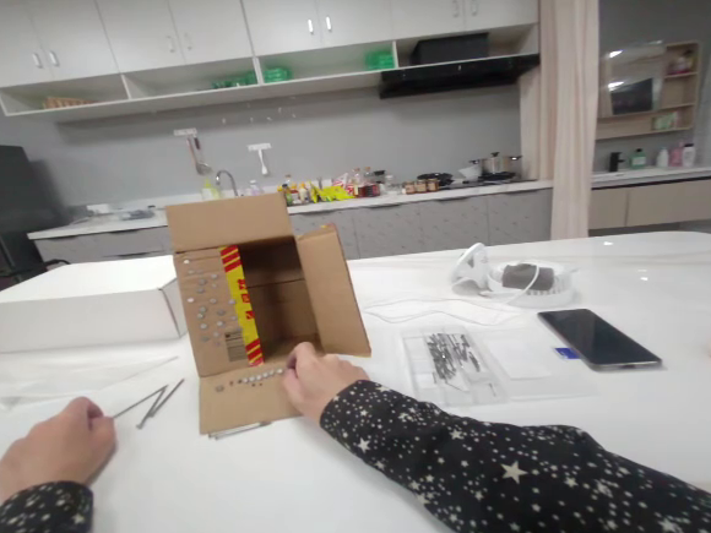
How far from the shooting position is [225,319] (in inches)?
19.03

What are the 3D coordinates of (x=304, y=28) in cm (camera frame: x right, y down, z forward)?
(-28.6, -177.4, 201.2)

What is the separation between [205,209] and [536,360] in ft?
1.580

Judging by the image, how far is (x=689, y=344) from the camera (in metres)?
0.500

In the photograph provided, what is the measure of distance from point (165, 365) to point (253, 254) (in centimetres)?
26.0

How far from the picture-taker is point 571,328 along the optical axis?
0.564 m

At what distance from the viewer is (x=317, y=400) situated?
0.405 metres

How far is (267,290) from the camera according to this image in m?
0.656

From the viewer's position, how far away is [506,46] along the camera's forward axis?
2.146m

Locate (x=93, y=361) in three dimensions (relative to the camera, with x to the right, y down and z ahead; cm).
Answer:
(-43.8, 21.0, 66.2)

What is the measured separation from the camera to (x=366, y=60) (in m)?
2.199

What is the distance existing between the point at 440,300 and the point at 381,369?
269 mm

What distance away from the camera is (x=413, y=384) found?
0.477 metres

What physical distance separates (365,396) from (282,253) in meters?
0.327

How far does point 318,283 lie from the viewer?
1.508ft

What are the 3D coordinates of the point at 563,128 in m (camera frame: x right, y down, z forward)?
(1.150, -1.014, 2.060)
